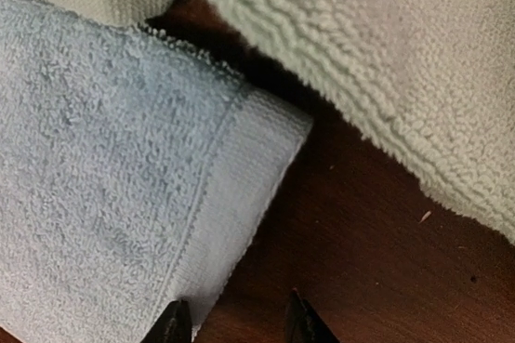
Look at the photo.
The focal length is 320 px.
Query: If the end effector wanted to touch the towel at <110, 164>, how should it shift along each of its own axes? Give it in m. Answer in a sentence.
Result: You'd move 0.035 m to the left, 0.050 m up and 0.010 m forward.
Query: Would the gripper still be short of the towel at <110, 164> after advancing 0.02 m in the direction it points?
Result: No.
